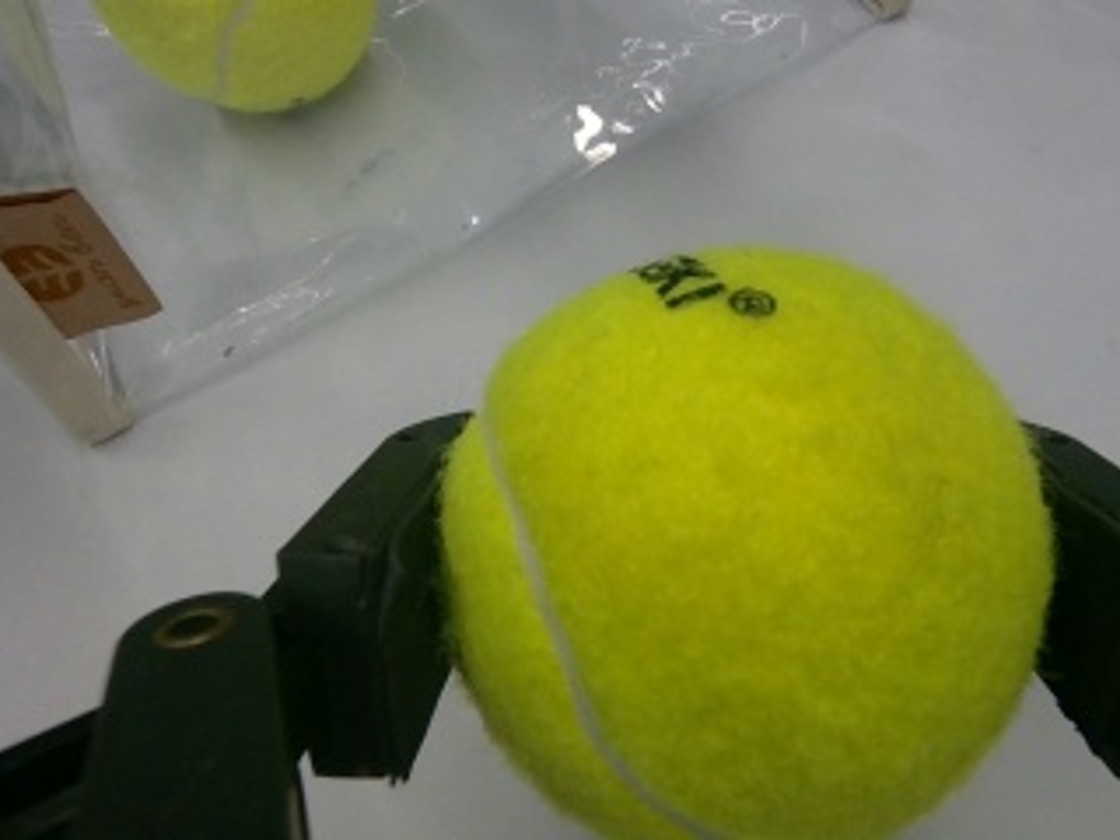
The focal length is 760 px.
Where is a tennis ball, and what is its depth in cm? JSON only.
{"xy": [747, 530], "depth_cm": 6.1}
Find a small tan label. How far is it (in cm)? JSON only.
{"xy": [47, 236], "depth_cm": 13.4}
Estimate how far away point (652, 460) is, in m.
0.063
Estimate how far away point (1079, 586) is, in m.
0.079
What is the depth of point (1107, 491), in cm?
7.9
